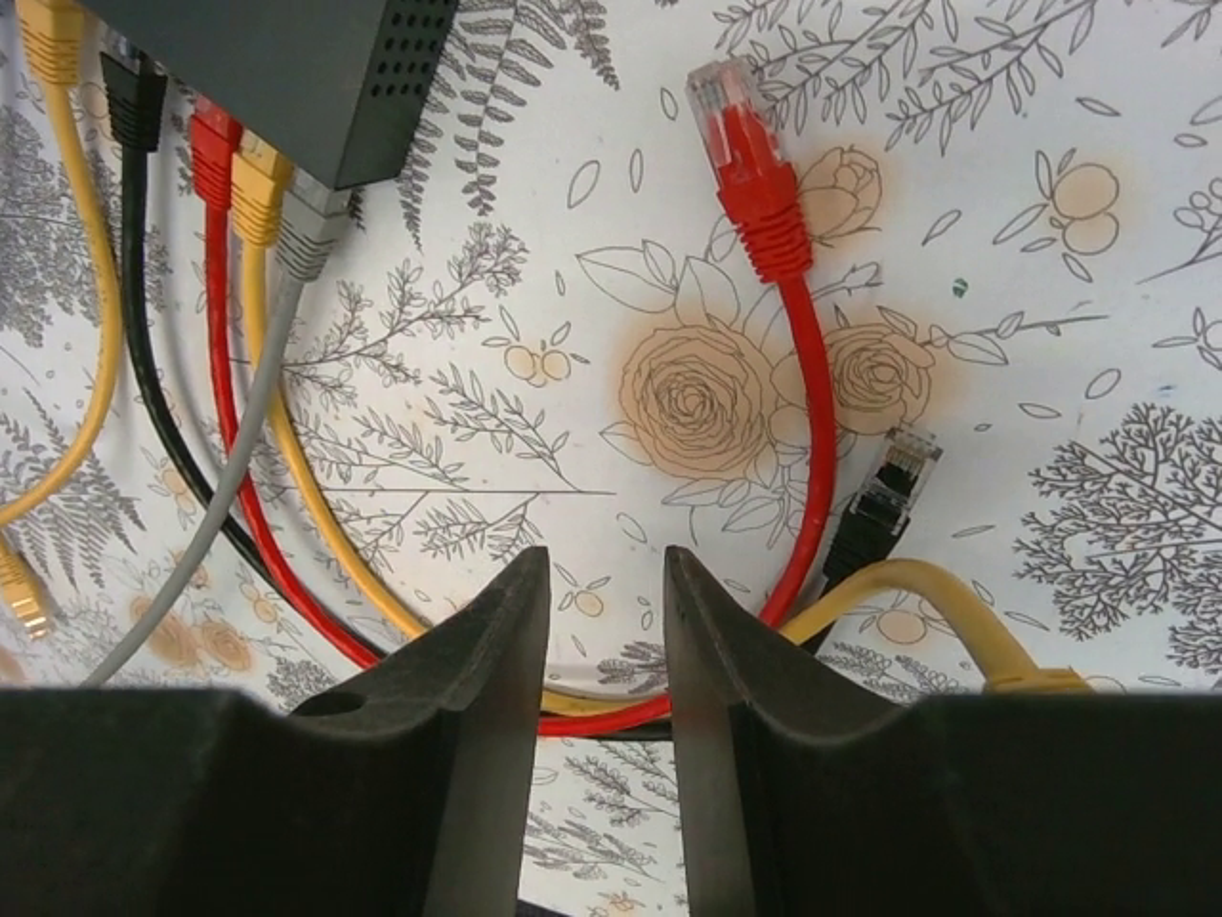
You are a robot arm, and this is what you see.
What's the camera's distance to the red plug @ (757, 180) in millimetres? ~144 mm
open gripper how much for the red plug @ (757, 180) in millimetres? ~13 mm
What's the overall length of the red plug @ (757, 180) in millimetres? ~45 mm
